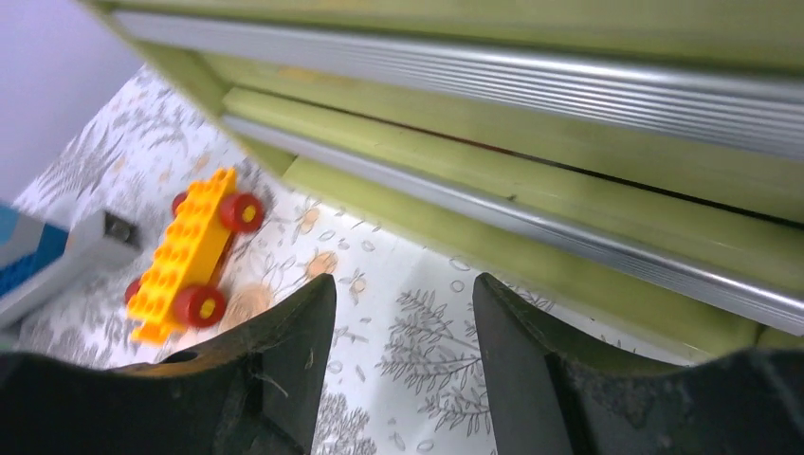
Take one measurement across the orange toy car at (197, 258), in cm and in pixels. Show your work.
Physical span ≈ 10.6 cm
Endpoints: (153, 342), (235, 187)
Apparent span = √((235 − 153)² + (342 − 187)²) = 175 px
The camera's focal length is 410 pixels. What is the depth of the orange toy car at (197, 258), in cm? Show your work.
Distance from the camera = focal length × physical span ÷ apparent span = 410 × 10.6 ÷ 175 = 24.8 cm
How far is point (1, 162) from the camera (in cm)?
44.8
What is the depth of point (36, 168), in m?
0.454
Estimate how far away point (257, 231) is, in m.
0.272
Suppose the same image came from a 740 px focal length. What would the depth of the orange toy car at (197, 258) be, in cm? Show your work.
Distance from the camera = focal length × physical span ÷ apparent span = 740 × 10.6 ÷ 175 = 44.8 cm
